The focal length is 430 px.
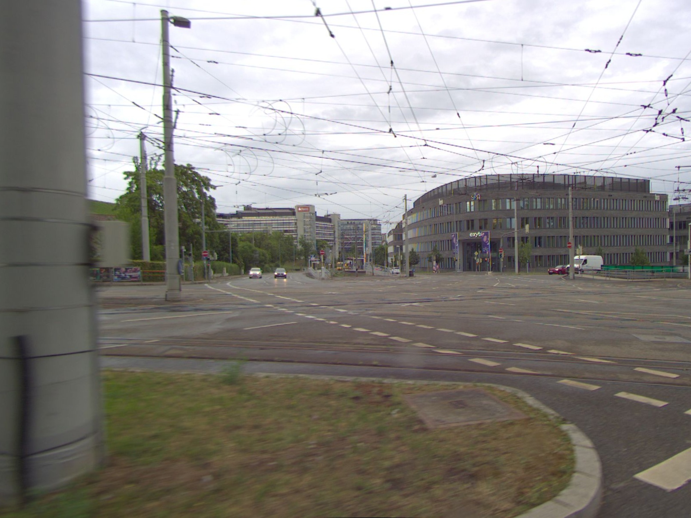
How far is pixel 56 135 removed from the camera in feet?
8.57

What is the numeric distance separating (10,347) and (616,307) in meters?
15.6

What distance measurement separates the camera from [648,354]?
258 inches

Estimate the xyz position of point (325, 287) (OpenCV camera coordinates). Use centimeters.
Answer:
(-107, 149, 2336)

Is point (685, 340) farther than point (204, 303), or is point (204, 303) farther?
point (204, 303)

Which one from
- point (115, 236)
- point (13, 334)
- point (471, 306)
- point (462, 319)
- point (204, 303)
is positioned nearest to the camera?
point (115, 236)

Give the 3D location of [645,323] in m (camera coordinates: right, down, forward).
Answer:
(7.72, 1.59, 10.41)

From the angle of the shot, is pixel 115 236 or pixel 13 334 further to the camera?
pixel 13 334

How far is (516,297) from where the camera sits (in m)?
16.8

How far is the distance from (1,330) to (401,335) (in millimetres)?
8056

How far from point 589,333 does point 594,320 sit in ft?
8.90

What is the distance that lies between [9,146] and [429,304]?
1290 centimetres

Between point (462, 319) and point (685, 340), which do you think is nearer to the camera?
point (685, 340)

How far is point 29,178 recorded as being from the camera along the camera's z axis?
2517 millimetres

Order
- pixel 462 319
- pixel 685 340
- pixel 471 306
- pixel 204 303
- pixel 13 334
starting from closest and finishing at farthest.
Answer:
pixel 685 340
pixel 13 334
pixel 462 319
pixel 471 306
pixel 204 303

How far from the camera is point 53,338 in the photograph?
827cm

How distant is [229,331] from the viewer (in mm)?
8919

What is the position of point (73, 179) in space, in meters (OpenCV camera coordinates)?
(-1.66, -0.47, 2.74)

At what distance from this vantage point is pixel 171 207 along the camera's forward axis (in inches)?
653

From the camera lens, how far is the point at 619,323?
33.3 feet

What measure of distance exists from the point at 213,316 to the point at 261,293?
772 cm

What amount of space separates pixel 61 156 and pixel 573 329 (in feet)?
31.2

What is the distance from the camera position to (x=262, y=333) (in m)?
8.53
